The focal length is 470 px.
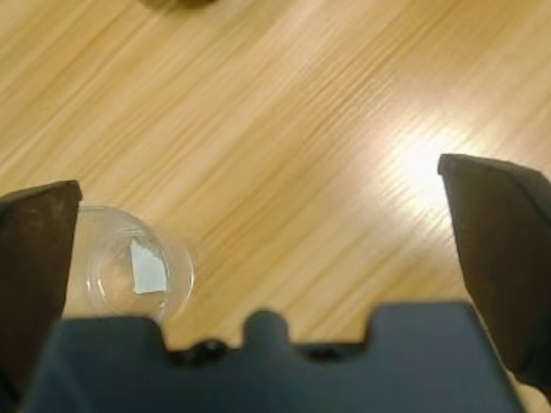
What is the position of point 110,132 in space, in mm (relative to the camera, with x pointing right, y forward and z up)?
(-105, 295, 47)

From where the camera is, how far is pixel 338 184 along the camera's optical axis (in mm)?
294

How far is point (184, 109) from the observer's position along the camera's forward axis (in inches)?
11.69

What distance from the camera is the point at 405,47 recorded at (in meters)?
0.301

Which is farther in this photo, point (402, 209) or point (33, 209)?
point (402, 209)

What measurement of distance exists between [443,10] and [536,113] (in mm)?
88

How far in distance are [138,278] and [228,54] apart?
0.153 metres

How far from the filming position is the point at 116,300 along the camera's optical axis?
0.287 metres

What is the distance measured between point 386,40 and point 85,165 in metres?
0.208

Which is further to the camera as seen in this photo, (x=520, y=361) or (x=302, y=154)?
(x=302, y=154)

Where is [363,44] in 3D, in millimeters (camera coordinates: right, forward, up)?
(56, 301, 103)

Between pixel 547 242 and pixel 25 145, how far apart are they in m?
0.299

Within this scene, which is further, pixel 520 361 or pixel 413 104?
pixel 413 104

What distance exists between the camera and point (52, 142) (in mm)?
294

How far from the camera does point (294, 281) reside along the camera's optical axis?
11.38 inches

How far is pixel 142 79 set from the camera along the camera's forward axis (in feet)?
0.978

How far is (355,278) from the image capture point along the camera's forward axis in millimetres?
289

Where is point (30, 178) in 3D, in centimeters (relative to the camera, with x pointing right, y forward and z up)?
(-15.6, 29.2, 1.8)

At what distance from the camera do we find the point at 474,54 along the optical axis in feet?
0.989

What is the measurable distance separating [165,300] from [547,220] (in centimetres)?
23.6

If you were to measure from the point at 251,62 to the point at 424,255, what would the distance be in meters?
0.163
